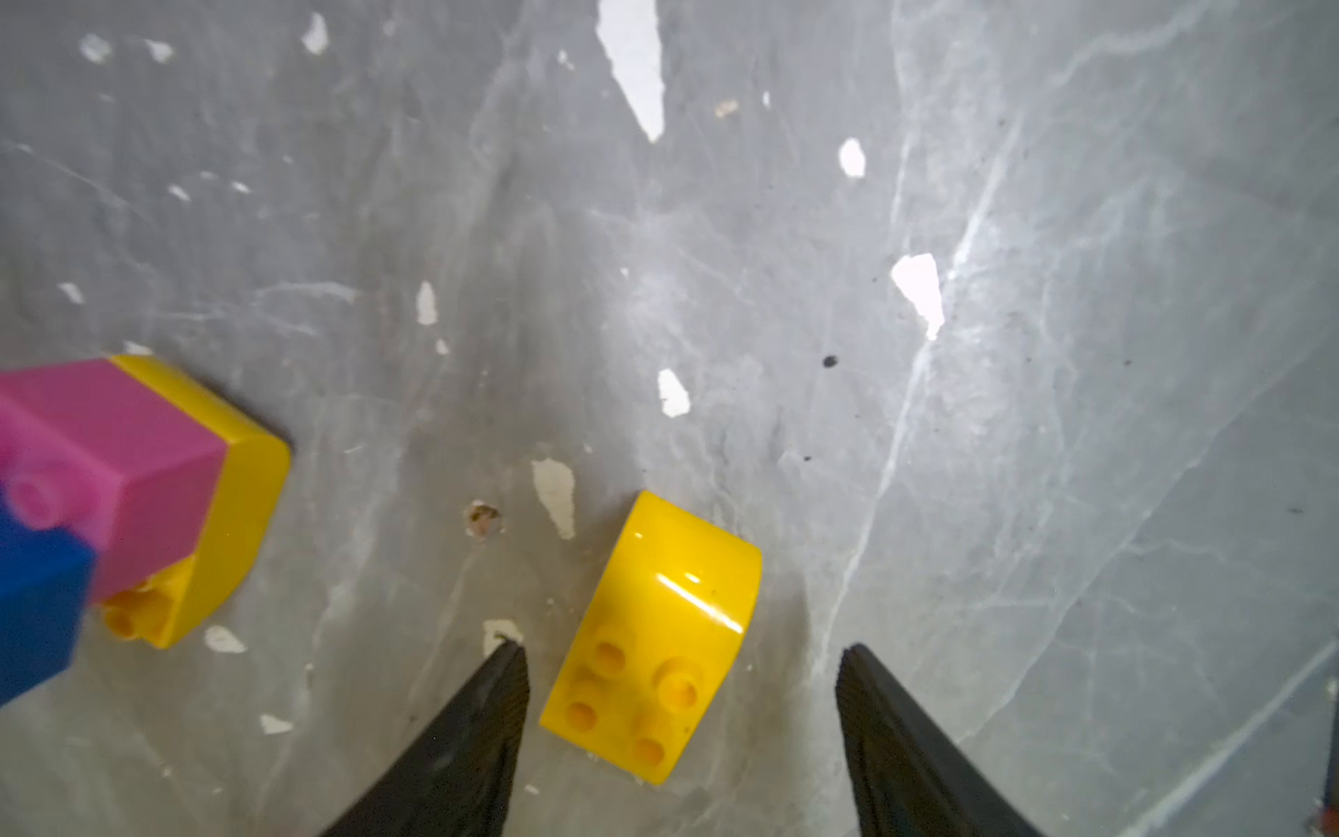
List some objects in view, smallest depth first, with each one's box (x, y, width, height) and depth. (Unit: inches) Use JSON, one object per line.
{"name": "yellow toy block", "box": [540, 492, 222, 293], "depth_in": 3.8}
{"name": "yellow toy block", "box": [103, 356, 187, 292], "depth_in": 4.5}

